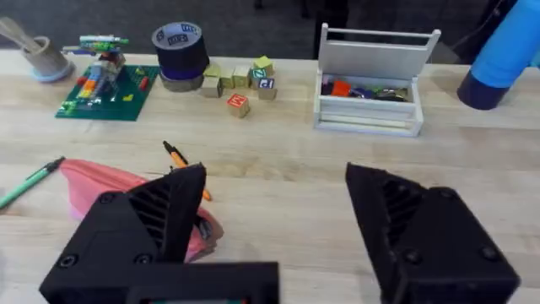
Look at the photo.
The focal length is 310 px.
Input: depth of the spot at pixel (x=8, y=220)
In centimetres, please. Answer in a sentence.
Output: By my estimate, the spot at pixel (x=8, y=220) is 47 cm from the camera.
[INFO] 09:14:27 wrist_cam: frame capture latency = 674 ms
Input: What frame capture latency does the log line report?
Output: The log line reports a frame capture latency of 674 ms.
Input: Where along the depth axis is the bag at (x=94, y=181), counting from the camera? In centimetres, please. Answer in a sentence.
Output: In camera coordinates, the bag at (x=94, y=181) has a depth of 40 cm.
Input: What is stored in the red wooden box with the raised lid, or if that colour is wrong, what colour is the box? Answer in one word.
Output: White
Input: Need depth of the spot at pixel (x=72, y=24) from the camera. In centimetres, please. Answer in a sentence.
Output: The camera is separated from the spot at pixel (x=72, y=24) by 243 cm.
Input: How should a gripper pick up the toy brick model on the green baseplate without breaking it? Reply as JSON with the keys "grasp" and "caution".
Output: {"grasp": "hold the green baseplate by its edges and keep it level", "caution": "avoid squeezing or pulling the small bricks, which may come off"}
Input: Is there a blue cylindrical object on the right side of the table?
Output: Yes, a blue cylindrical object with a dark base stands on the right side of the table.
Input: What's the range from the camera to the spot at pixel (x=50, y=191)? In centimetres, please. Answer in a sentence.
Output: The estimated depth of the spot at pixel (x=50, y=191) from the camera is 50 cm.
